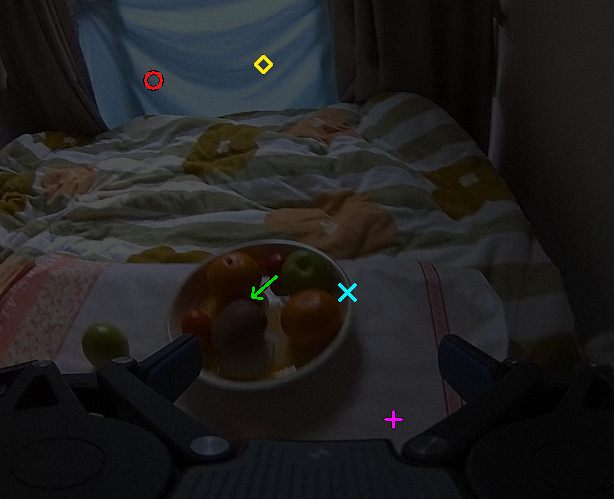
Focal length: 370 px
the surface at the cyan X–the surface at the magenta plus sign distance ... 13.8 cm
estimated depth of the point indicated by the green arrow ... 40.3 cm
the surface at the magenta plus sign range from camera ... 30.2 cm
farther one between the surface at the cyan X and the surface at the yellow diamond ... the surface at the yellow diamond
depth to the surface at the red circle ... 147.5 cm
